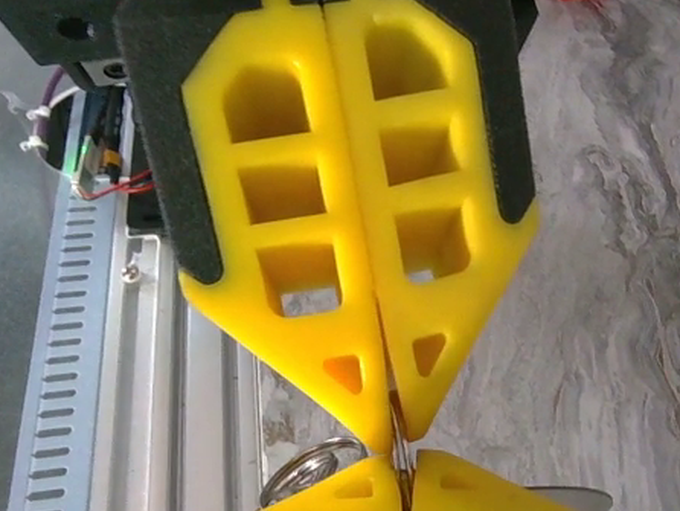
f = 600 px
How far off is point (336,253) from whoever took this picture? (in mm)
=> 83 mm
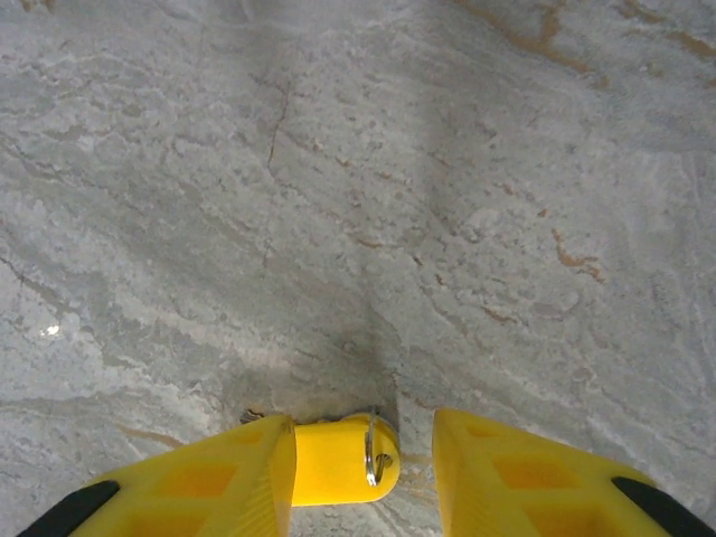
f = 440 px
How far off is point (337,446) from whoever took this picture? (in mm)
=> 107 mm
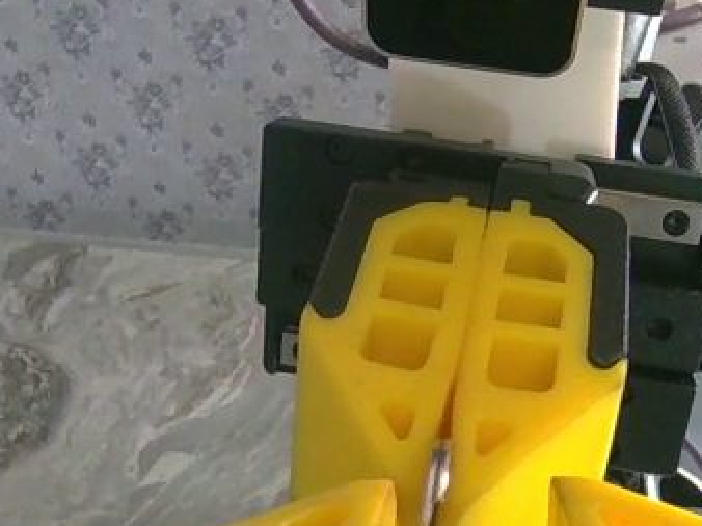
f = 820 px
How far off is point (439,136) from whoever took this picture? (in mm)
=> 179 mm
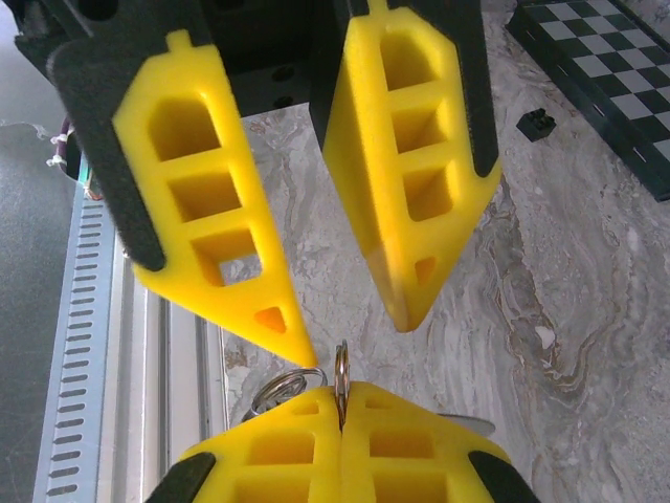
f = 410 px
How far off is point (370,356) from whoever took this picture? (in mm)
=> 351 mm
